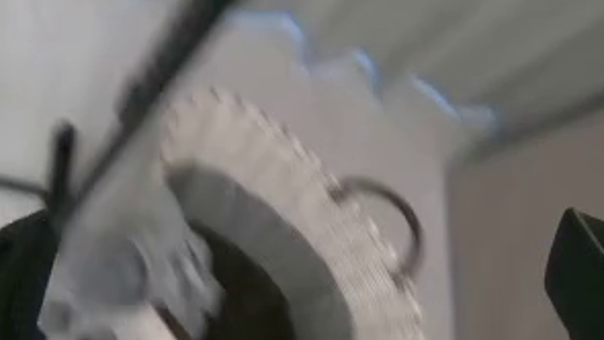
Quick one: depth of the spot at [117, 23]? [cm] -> approx. 128.7cm
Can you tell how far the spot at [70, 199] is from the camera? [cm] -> approx. 91.4cm
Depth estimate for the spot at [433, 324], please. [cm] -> approx. 145.2cm
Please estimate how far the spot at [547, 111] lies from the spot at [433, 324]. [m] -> approx. 0.594m
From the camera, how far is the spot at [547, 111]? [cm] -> approx. 165.1cm
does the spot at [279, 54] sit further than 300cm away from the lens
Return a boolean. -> false
